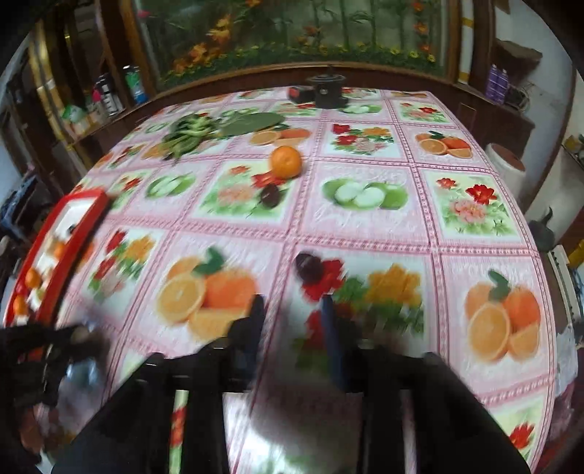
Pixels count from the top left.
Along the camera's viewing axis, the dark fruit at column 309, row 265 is 15.9 centimetres out.
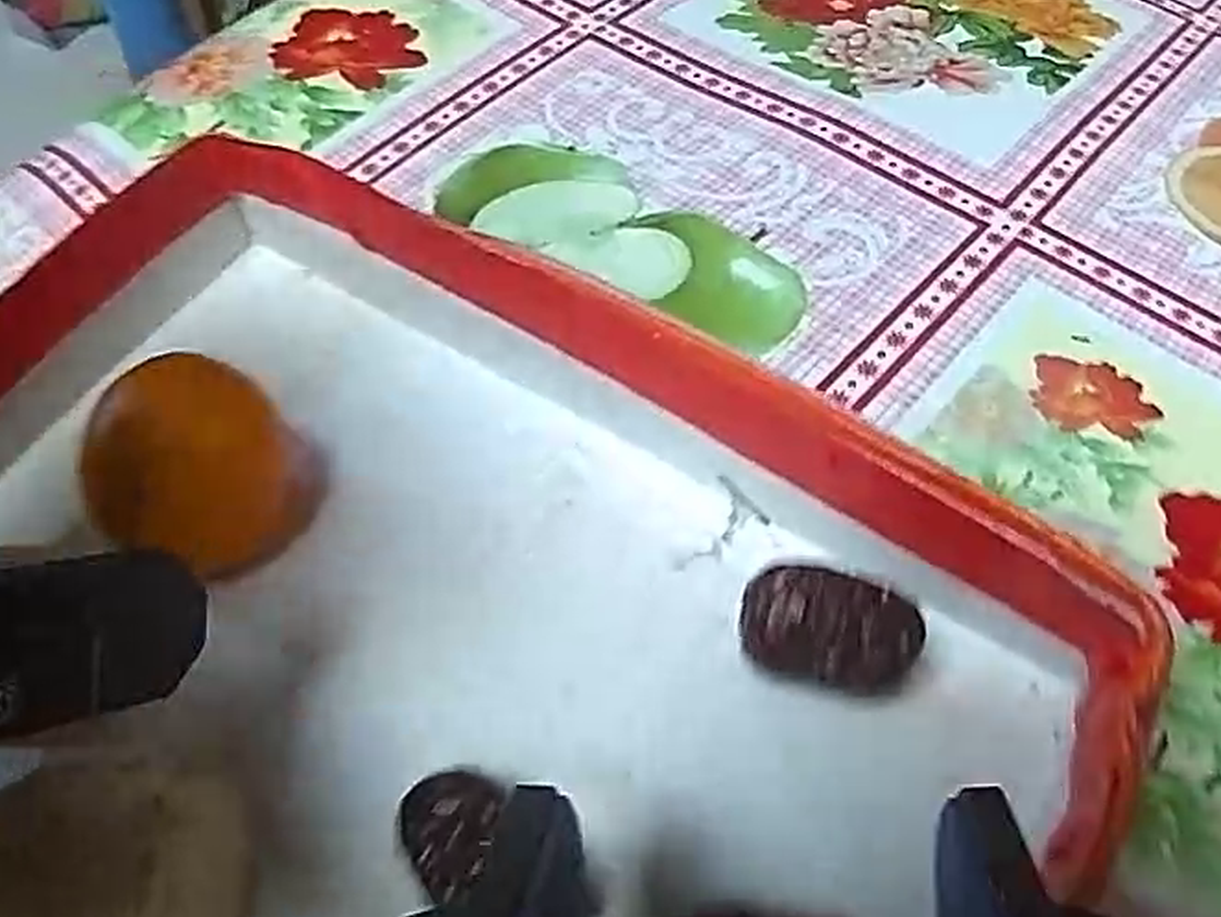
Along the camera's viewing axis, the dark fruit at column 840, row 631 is 16.0 centimetres out.
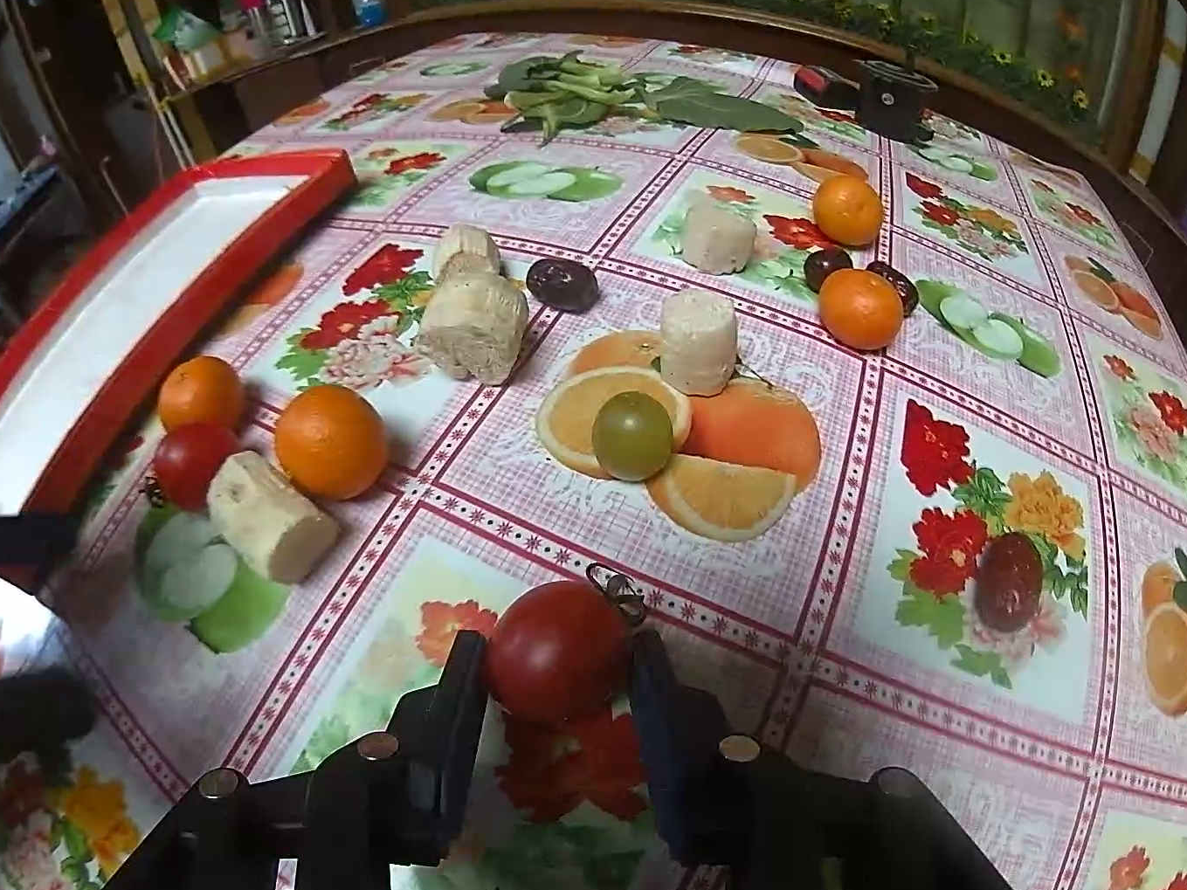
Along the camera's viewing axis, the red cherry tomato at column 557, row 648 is 10.3 centimetres out.
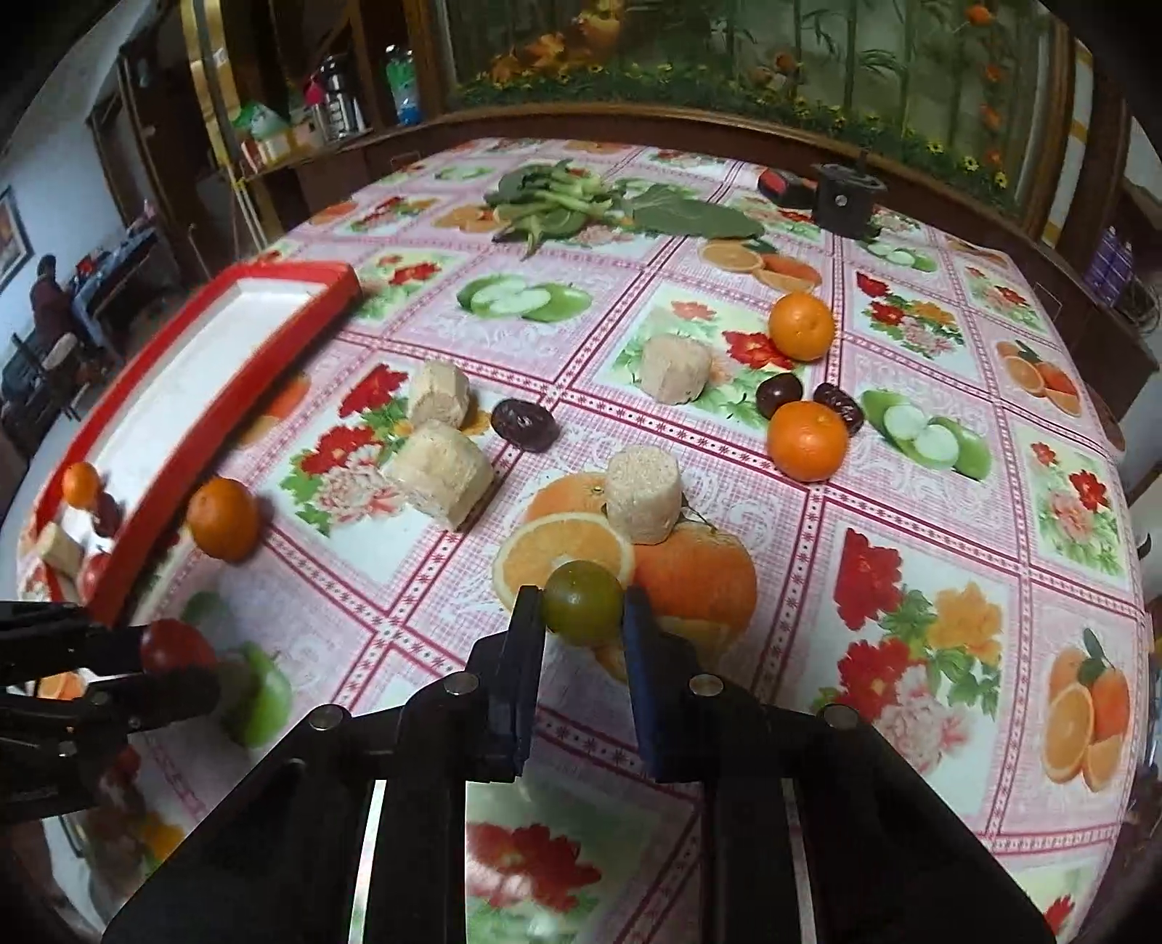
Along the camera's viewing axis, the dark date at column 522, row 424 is 17.0 centimetres out.
